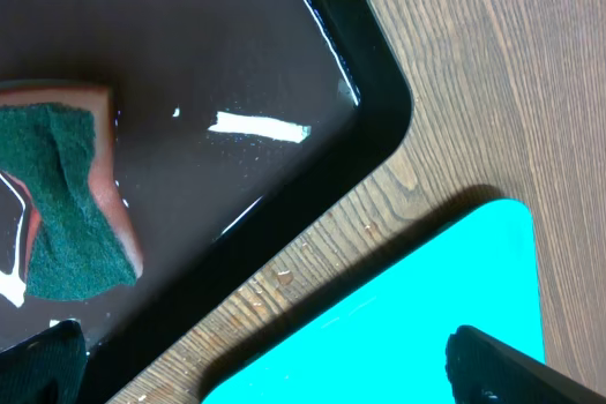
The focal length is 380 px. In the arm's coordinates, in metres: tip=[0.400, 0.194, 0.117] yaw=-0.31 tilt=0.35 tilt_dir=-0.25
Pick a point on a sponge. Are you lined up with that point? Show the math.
Sponge: at (38, 128)
Going straight down, the gripper lands at: (187, 182)
Error right in the image ~ -0.057 m
Error up in the image ~ 0.040 m
Image right, in the arm's axes = (cos(yaw), sin(yaw)) = (cos(-0.31), sin(-0.31)) = (0.952, -0.305)
Image up, in the arm's axes = (-sin(yaw), cos(yaw)) = (0.305, 0.952)
Move = error right * image right + error up * image up = -0.057 * (0.952, -0.305) + 0.040 * (0.305, 0.952) = (-0.042, 0.055) m
Target = tip + move = (0.400, 0.194) + (-0.042, 0.055) = (0.358, 0.249) m
Length of the move = sqrt((-0.042)**2 + 0.055**2) = 0.069 m
Lined up (within 0.02 m)? 0.069 >= 0.02, so no
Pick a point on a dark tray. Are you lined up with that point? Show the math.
Dark tray: at (225, 192)
Going straight down, the gripper lands at: (187, 182)
Error right in the image ~ 0.020 m
Error up in the image ~ -0.007 m
Image right, in the arm's axes = (cos(yaw), sin(yaw)) = (cos(-0.31), sin(-0.31)) = (0.952, -0.305)
Image up, in the arm's axes = (-sin(yaw), cos(yaw)) = (0.305, 0.952)
Move = error right * image right + error up * image up = 0.020 * (0.952, -0.305) + (-0.007) * (0.305, 0.952) = (0.017, -0.013) m
Target = tip + move = (0.400, 0.194) + (0.017, -0.013) = (0.417, 0.181) m
Length of the move = sqrt(0.017**2 + (-0.013)**2) = 0.021 m
Lined up (within 0.02 m)? 0.021 >= 0.02, so no
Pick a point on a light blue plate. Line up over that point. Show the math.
Light blue plate: at (359, 365)
Going straight down, the gripper lands at: (187, 182)
Error right in the image ~ 0.131 m
Error up in the image ~ -0.183 m
Image right, in the arm's axes = (cos(yaw), sin(yaw)) = (cos(-0.31), sin(-0.31)) = (0.952, -0.305)
Image up, in the arm's axes = (-sin(yaw), cos(yaw)) = (0.305, 0.952)
Move = error right * image right + error up * image up = 0.131 * (0.952, -0.305) + (-0.183) * (0.305, 0.952) = (0.069, -0.214) m
Target = tip + move = (0.400, 0.194) + (0.069, -0.214) = (0.469, -0.020) m
Length of the move = sqrt(0.069**2 + (-0.214)**2) = 0.225 m
Lined up to begin with (within 0.02 m)? 0.225 >= 0.02, so no
